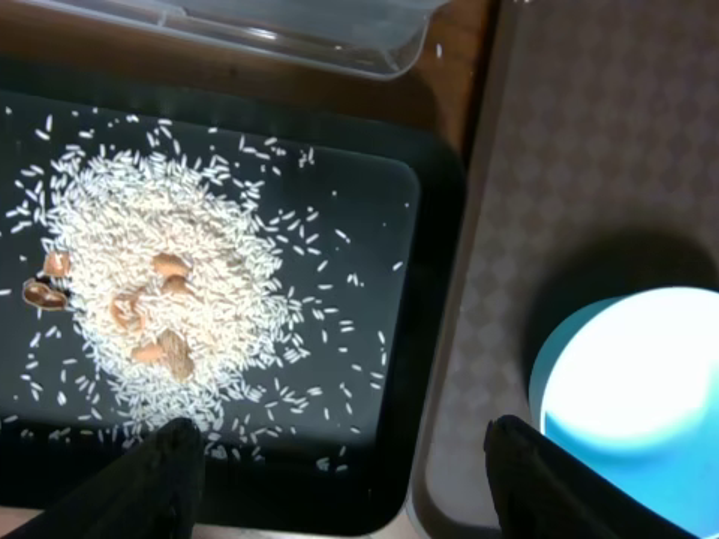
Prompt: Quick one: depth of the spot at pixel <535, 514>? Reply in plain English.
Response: I'd say 0.075 m.

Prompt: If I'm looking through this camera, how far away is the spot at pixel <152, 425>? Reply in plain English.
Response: The spot at pixel <152, 425> sits about 0.242 m away.

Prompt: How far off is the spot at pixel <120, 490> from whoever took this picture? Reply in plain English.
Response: About 0.068 m.

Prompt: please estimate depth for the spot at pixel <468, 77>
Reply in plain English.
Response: The camera is 0.241 m from the spot at pixel <468, 77>.

